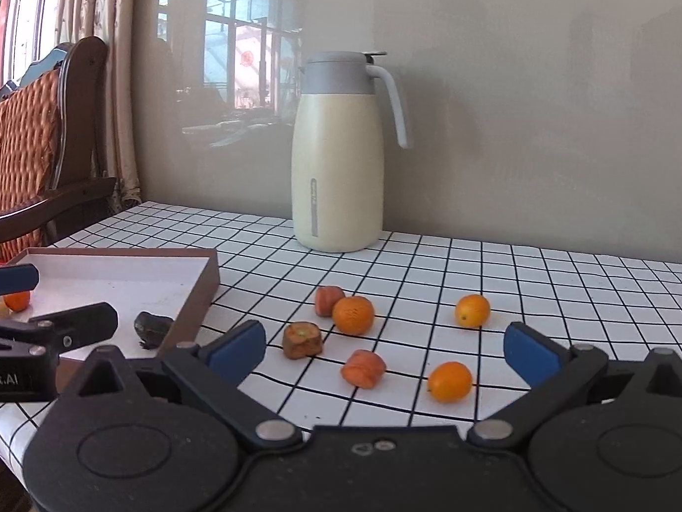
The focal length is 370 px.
Q: Quick check: how far is the cream thermos jug seen at (338, 140) from the orange seen at (351, 313)? Give it in centimeters. Format: JSON
A: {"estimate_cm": 23.3}
Q: How about the orange seen at (351, 313), does it exceed 8 centimetres across? Format: JSON
A: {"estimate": false}
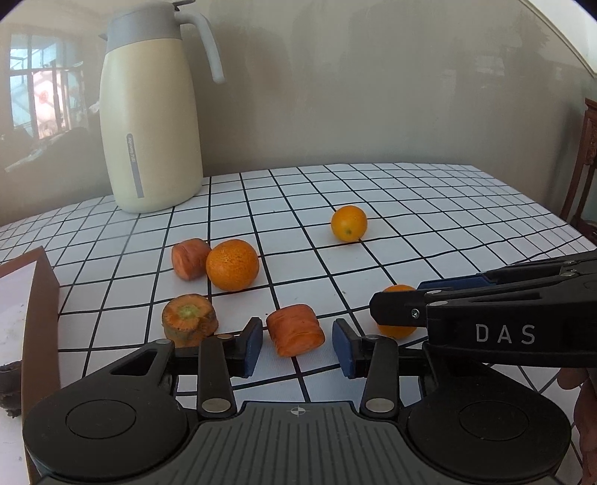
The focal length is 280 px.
Q: Quick check: how far is the cream thermos jug seen at (148, 110) from the black grid seen at (438, 221)? Give it in centimeters. Format: JSON
A: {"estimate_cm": 36.1}
Q: How about the small orange seen at (233, 263), does it exceed 2 centimetres across? Format: JSON
A: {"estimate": true}
